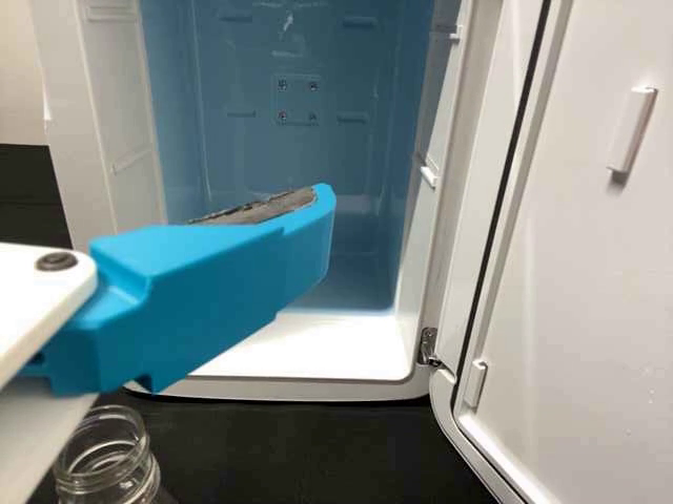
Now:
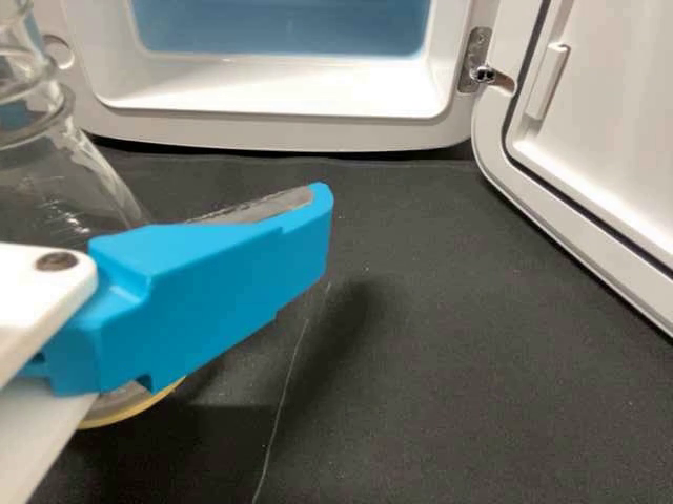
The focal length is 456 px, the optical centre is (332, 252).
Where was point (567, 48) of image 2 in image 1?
[485, 366]
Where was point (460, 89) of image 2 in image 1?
[418, 362]
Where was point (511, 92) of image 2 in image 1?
[453, 380]
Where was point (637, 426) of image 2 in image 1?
out of view
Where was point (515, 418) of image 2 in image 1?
out of view
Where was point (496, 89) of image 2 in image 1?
[443, 373]
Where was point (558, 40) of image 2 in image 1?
[479, 358]
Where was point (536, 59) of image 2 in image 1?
[466, 368]
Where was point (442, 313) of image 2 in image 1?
out of view
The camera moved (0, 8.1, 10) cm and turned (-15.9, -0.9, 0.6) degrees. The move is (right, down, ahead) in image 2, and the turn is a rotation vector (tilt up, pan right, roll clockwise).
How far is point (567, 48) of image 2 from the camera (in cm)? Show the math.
Match in image 1: (485, 366)
Lens distortion: small
Corrected for the turn = (485, 366) rotated by (15.9, 0.9, -0.6) degrees = (489, 236)
Shift in y = 236 - 48 = 188 px
Pixels from centre = 236 - 252 = -16 px
Depth = (focal length · move down - pixels from centre · move ahead) / shift = (456 · 8.1 - (-16) · 10) / 188 = (3693.6 - (-160)) / 188 = 3853.6 / 188 = 20.5 cm
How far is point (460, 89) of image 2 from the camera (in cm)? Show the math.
Match in image 1: (418, 362)
Lens distortion: small
Corrected for the turn = (418, 362) rotated by (15.9, 0.9, -0.6) degrees = (424, 233)
Shift in y = 233 - 89 = 144 px
Pixels from centre = 233 - 252 = -19 px
Depth = (focal length · move down - pixels from centre · move ahead) / shift = (456 · 8.1 - (-19) · 10) / 144 = (3693.6 - (-190)) / 144 = 3883.6 / 144 = 27.0 cm
